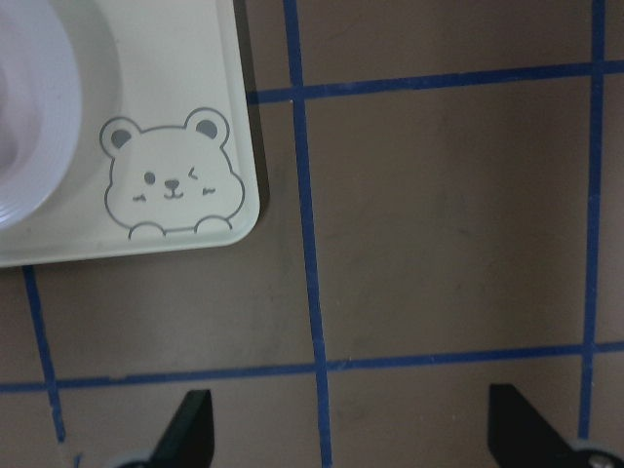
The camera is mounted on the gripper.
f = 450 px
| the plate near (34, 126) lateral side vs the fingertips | left |
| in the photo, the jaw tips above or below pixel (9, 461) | above |
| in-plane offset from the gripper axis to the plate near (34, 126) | left 0.237m; up 0.126m |
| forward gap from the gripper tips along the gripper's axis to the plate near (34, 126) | 0.213m |
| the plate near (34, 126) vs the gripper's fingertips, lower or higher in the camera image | higher |
